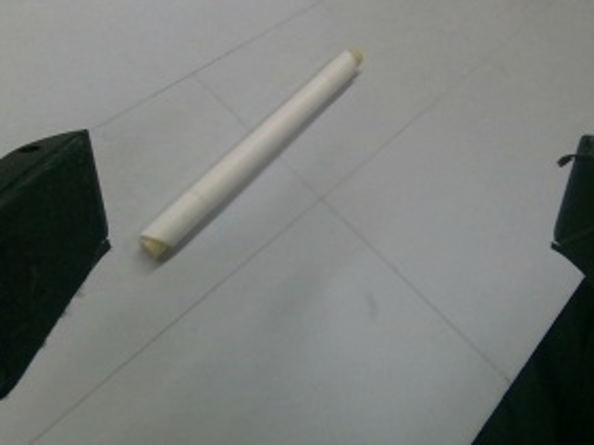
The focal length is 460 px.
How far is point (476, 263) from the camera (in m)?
0.20
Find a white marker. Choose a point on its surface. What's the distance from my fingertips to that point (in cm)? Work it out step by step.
Where the fingertips would meet: pixel (319, 170), depth ≈ 10.8 cm
White marker: pixel (249, 155), depth ≈ 20.5 cm
Forward = object depth - fingertip depth = 20.5 - 10.8 = 9.7 cm
Right of the fingertips ≈ -2.7 cm
Down from the fingertips ≈ -1.1 cm
Distance = sqrt(forward^2 + right^2 + down^2) = sqrt(9.7^2 + (-2.7)^2 + (-1.1)^2) = 10.1 cm
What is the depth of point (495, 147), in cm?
24.0
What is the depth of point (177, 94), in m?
0.22
